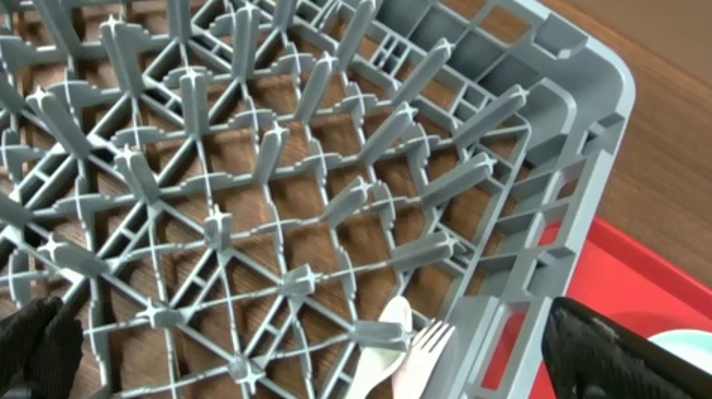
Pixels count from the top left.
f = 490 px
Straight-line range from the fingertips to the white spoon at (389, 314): 22cm.
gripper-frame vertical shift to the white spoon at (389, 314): Down: 15cm.
